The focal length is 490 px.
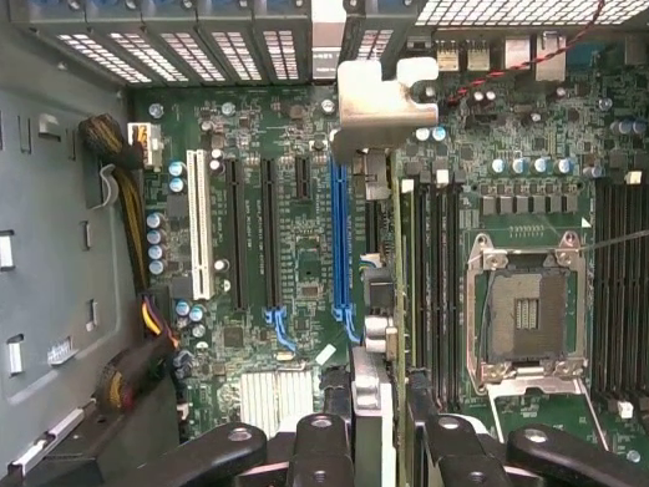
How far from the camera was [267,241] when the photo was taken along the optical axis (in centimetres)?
29.0

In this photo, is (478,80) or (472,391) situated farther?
(472,391)

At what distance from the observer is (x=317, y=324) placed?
302 millimetres

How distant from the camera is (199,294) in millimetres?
284

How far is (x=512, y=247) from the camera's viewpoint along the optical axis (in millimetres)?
298

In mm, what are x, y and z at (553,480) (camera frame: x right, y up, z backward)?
(45, -46, -94)

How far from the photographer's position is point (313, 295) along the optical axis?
300mm

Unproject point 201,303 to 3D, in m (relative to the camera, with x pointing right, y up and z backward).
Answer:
(-0.074, -0.036, -0.299)

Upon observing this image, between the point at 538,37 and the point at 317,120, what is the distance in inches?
5.15

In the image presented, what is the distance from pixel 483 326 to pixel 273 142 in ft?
0.56

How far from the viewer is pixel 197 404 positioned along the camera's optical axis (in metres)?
0.31

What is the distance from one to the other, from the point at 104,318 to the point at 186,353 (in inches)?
2.35

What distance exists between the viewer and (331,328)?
0.30m

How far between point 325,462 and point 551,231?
0.839ft

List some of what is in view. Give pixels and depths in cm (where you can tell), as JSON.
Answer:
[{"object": "gpu", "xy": [380, 308]}, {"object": "empty CPU socket", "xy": [527, 308], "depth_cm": 30.1}]

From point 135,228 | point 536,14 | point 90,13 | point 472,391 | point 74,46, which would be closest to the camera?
point 90,13

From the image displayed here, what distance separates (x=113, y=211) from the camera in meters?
0.27

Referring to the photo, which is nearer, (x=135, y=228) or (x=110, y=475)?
(x=110, y=475)
